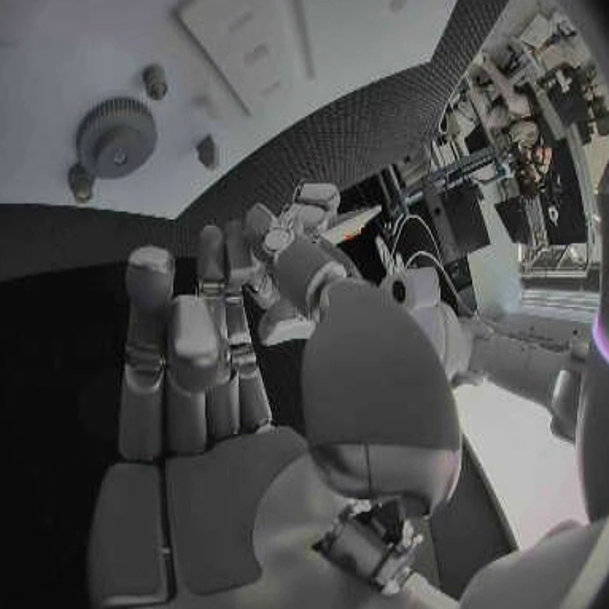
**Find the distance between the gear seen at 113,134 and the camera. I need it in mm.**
85

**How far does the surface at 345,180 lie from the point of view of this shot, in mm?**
524

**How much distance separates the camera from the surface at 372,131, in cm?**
32.1

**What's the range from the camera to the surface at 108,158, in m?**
0.092

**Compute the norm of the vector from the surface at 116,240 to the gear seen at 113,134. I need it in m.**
0.189

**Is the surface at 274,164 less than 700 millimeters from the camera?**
yes

